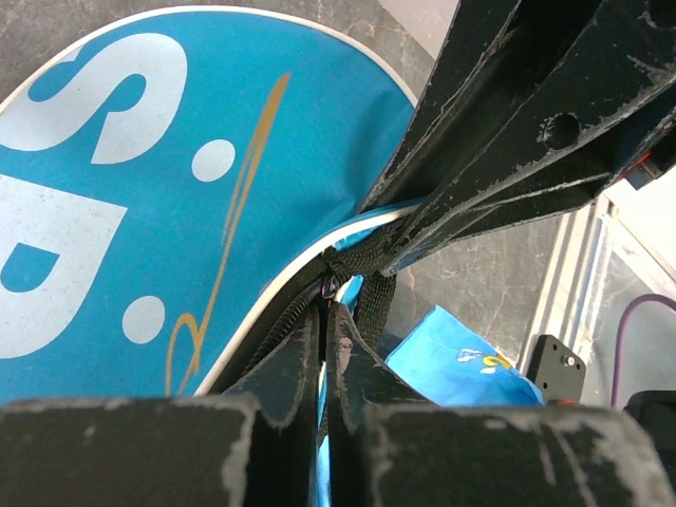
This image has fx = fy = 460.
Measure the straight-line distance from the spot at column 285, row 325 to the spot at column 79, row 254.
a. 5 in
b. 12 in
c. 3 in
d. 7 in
a.
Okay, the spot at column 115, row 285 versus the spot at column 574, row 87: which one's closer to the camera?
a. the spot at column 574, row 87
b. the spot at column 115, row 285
a.
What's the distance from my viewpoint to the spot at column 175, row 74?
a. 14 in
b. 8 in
b.
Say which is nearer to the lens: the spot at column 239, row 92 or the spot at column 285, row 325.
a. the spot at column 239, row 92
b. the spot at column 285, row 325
b.
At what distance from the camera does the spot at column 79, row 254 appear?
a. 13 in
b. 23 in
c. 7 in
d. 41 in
c.
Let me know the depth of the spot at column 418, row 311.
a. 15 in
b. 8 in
a.
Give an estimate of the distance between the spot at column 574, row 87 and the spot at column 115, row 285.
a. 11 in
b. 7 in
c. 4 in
b.
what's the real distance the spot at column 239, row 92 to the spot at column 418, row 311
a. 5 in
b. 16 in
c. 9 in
c.
